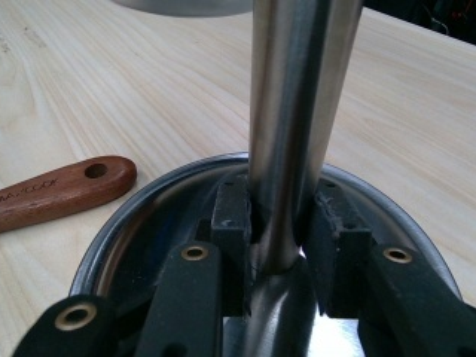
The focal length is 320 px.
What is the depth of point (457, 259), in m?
0.14
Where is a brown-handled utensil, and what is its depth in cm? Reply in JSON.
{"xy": [79, 186], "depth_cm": 14.3}
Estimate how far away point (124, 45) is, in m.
0.27
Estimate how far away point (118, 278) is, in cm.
10.2
